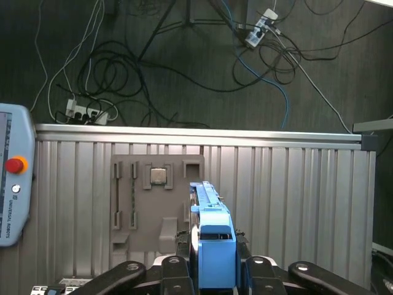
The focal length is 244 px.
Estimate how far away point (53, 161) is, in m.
0.534
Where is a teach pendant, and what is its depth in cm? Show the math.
Position in the image: (13, 178)
Edges: (17, 105), (17, 240)
Apparent size = 240 - 105 = 135 px
Actual size ≈ 28.3 cm
Depth = focal length * actual size / apparent size = 244 * 28.3 / 135 = 51.1 cm
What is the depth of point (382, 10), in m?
1.417
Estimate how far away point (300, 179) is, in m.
0.563
